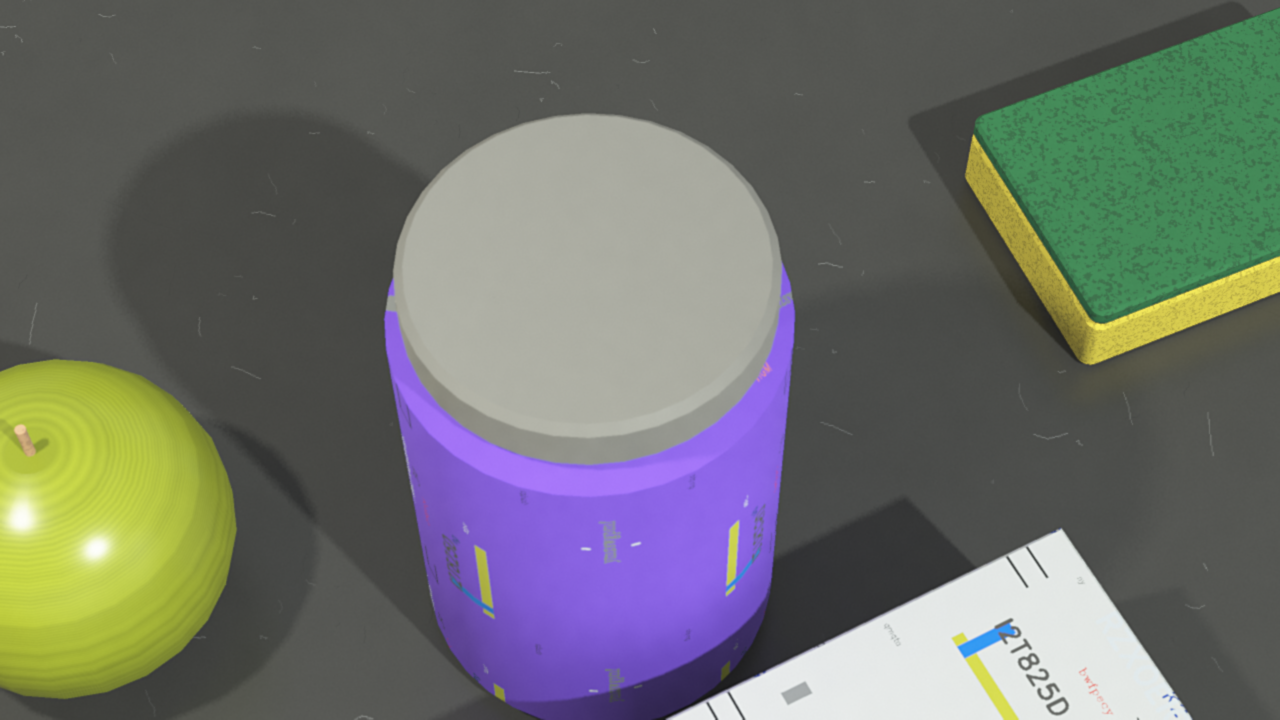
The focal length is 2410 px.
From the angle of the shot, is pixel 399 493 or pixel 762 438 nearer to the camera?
pixel 762 438

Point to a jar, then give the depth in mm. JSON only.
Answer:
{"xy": [593, 411], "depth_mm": 473}

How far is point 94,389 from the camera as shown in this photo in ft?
1.851

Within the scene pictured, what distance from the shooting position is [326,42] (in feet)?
2.320

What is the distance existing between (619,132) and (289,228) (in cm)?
18.9

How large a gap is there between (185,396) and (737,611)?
171 millimetres

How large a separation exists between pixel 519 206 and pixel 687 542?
3.18 inches

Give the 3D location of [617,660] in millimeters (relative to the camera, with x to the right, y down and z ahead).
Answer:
(-5, 69, 555)

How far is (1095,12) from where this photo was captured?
28.02 inches

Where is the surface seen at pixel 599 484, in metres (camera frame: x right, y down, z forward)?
(-0.008, 0.025, 0.486)

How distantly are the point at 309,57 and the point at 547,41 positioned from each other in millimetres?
70

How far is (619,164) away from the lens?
19.86 inches

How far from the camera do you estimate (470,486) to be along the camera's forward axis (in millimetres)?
499

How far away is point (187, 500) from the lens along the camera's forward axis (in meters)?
0.561

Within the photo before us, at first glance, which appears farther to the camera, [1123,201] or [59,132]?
[59,132]

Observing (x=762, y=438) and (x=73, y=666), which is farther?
(x=73, y=666)

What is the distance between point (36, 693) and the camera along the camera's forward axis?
0.570m

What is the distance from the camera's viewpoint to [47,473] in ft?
1.794
